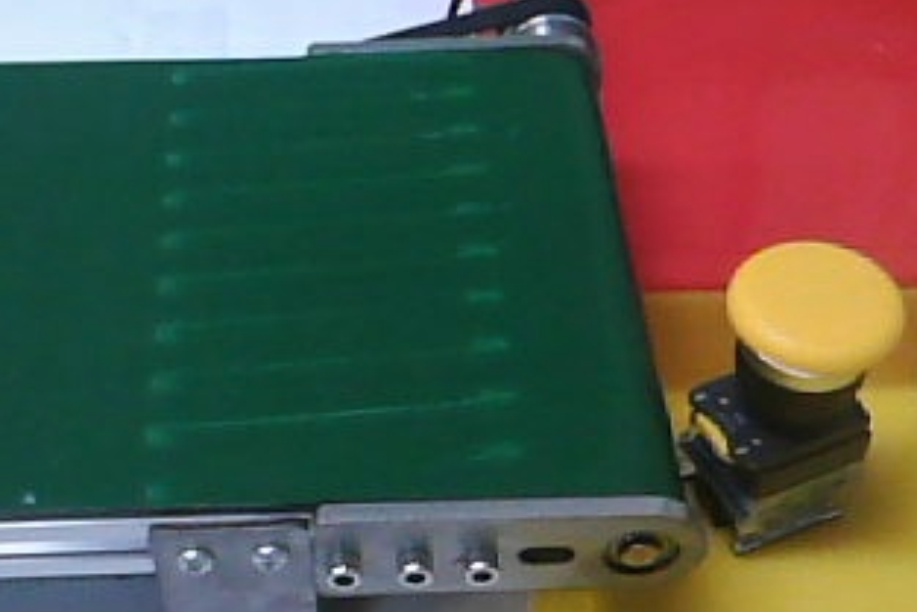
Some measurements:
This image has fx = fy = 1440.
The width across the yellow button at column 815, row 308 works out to 0.036 metres.
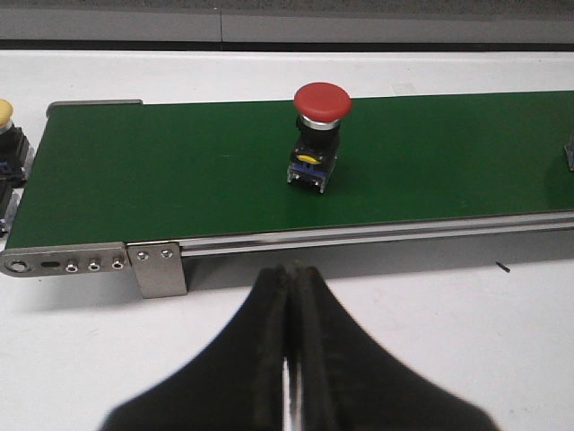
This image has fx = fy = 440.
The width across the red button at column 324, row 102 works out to 0.037 metres.
